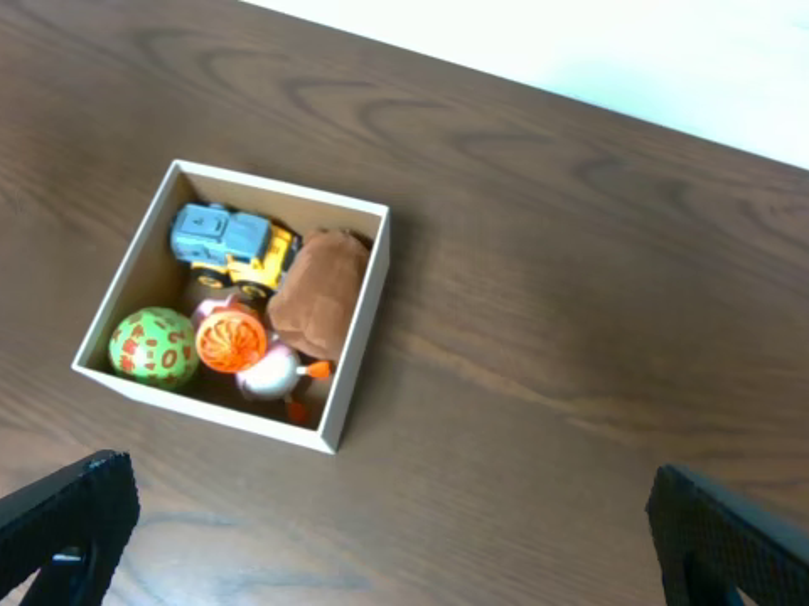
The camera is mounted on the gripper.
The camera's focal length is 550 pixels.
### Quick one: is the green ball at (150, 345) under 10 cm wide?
yes

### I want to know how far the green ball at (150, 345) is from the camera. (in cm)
39.2

